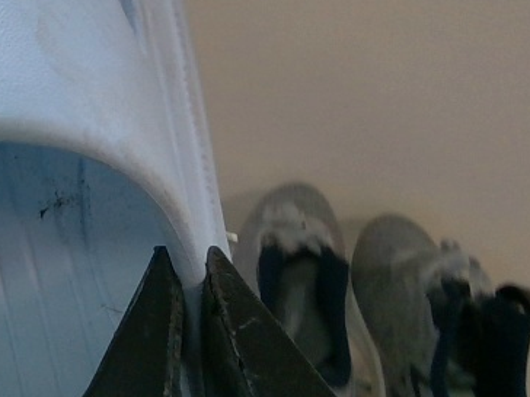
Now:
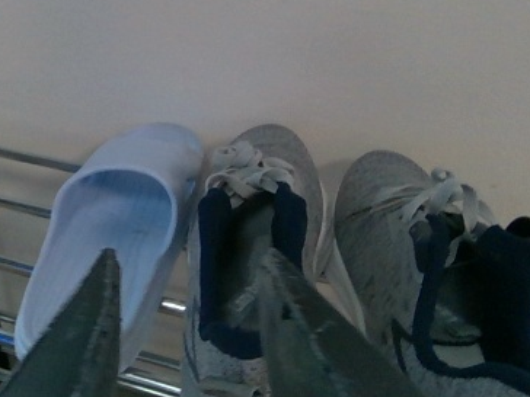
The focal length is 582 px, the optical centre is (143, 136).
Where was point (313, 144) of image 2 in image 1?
[336, 203]
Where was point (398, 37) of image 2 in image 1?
[419, 123]
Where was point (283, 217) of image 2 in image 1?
[329, 276]
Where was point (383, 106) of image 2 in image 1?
[400, 178]
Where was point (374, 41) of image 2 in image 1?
[399, 124]
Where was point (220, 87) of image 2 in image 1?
[260, 148]
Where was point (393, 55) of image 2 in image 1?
[414, 138]
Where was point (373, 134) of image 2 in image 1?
[389, 200]
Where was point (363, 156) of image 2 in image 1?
[378, 218]
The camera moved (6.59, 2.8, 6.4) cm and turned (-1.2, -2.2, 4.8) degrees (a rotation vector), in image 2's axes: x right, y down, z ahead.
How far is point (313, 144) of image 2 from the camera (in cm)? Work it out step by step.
Match in image 1: (336, 203)
Lens distortion: small
Corrected for the turn = (336, 203) rotated by (1.2, 2.2, -4.8) degrees = (365, 174)
Shift in x = 365 - 313 = 52 px
Pixels from centre = 365 - 143 = 222 px
Depth = (focal length · move right - pixels from centre · move ahead) / shift = (582 · 6.59 - 222 · 6.4) / 52 = (3835.38 - 1420.8) / 52 = 2414.58 / 52 = 46.4 cm
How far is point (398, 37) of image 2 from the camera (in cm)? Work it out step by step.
Match in image 1: (419, 123)
Lens distortion: small
Corrected for the turn = (419, 123) rotated by (1.2, 2.2, -4.8) degrees = (445, 86)
Shift in y = 86 - 37 = 49 px
Pixels from centre = 86 - 136 = -50 px
Depth = (focal length · move down - pixels from centre · move ahead) / shift = (582 · 2.8 - (-50) · 6.4) / 49 = (1629.6 - (-320)) / 49 = 1949.6 / 49 = 39.8 cm
